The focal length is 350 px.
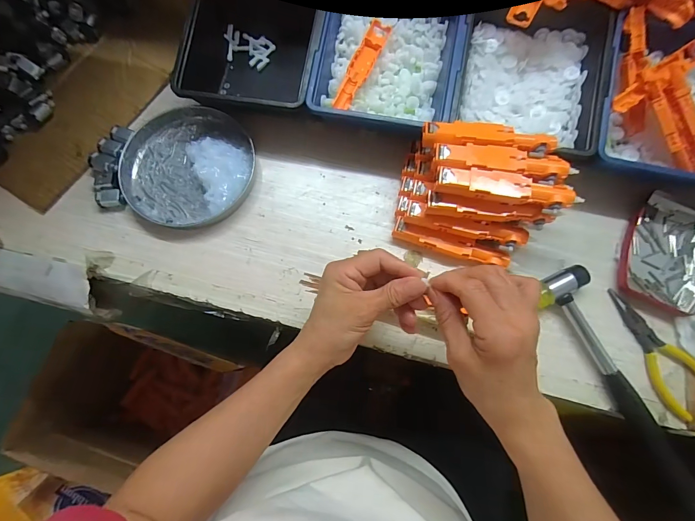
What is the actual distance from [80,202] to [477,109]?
1.480 feet

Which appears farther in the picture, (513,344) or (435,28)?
(435,28)

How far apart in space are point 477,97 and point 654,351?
0.313m

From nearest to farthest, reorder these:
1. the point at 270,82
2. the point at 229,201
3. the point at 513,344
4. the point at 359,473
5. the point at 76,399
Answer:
the point at 513,344, the point at 359,473, the point at 229,201, the point at 270,82, the point at 76,399

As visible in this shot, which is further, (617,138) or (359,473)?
(617,138)

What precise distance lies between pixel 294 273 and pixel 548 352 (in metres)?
0.269

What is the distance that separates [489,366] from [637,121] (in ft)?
1.152

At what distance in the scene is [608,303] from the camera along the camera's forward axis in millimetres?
358

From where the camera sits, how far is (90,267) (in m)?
0.357

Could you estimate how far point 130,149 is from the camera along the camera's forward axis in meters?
0.390

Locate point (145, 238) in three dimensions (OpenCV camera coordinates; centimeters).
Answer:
(-22.1, -2.4, 37.4)

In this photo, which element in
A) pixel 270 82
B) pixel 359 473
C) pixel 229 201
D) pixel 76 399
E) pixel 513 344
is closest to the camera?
pixel 513 344

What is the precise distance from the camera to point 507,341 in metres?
0.217

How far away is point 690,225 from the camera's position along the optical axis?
0.381 meters

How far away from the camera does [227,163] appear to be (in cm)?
38.1

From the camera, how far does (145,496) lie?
0.838 feet

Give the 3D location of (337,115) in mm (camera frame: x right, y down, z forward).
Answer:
(-11, -153, 365)

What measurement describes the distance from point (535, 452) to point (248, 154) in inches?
14.99

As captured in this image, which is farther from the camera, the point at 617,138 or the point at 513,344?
the point at 617,138

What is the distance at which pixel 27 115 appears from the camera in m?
0.390

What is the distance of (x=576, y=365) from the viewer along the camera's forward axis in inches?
13.51

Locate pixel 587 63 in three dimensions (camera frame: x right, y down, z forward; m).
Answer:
(0.251, -0.206, 0.369)

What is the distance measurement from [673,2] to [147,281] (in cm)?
58.1
